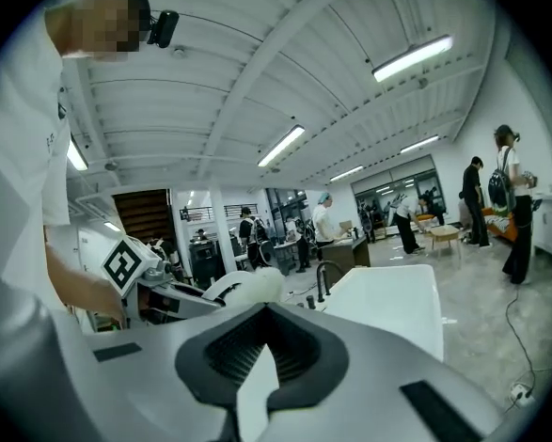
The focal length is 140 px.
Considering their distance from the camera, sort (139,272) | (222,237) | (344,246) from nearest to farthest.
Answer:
(139,272) < (344,246) < (222,237)

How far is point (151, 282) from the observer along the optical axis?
15.3 centimetres

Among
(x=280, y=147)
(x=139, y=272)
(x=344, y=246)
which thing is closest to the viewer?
(x=139, y=272)

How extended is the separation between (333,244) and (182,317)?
1.989 m

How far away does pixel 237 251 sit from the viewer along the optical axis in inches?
127.32

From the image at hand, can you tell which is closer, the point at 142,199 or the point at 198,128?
the point at 198,128

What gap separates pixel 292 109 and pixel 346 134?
1.496m

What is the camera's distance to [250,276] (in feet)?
0.707

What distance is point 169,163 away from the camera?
2196 mm

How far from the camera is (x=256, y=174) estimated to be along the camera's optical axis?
3.754 m

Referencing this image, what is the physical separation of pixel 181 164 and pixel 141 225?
6.243 ft

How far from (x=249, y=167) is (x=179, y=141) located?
1740mm

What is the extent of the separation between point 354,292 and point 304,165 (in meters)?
3.483

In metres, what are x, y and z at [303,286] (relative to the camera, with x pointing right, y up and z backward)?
(0.522, -1.221, -2.495)

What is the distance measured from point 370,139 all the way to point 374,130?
1.253 feet

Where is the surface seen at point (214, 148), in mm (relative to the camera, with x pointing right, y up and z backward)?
(-989, 1218, -2117)

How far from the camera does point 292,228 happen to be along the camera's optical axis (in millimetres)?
3506

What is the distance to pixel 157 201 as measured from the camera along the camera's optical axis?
2785 millimetres

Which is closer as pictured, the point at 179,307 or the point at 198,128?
the point at 179,307

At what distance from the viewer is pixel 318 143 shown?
2908 mm

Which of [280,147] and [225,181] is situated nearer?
[280,147]

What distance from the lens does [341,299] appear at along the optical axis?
91.8cm

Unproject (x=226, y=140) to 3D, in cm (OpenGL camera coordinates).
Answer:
(-84.5, 140.9, -223.8)
